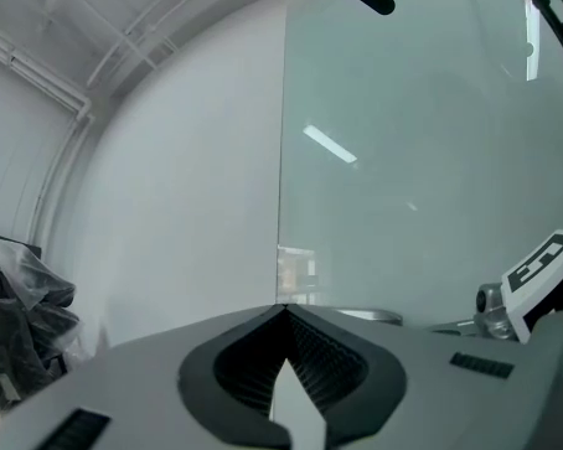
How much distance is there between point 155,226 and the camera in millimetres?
633

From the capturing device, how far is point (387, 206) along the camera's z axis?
0.258 m

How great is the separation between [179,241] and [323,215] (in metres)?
0.464

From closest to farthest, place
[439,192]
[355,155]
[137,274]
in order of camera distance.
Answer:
1. [439,192]
2. [355,155]
3. [137,274]

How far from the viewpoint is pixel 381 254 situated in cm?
25.9

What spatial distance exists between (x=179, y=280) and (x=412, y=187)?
61.1 cm

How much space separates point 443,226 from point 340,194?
0.169 metres

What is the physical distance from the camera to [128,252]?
0.694 metres

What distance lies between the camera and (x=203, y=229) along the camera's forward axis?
1.683ft

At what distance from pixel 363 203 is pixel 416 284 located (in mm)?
144

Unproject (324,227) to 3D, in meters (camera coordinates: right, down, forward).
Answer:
(0.073, 0.005, 0.315)

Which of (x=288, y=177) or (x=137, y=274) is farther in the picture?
(x=137, y=274)

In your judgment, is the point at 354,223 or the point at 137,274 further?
the point at 137,274

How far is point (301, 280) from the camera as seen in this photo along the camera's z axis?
31.1 cm

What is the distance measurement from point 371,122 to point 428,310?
31.5 cm

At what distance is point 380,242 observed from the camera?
264mm

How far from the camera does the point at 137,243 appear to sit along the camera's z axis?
2.206 feet

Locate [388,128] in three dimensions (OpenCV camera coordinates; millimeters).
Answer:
(181, -162, 267)

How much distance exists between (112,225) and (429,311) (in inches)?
51.63

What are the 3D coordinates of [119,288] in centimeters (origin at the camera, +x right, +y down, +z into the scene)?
(-72.8, 29.4, 67.9)

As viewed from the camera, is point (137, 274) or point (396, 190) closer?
point (396, 190)

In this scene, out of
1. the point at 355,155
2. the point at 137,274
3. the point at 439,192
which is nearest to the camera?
the point at 439,192

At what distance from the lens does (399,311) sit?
0.735 feet
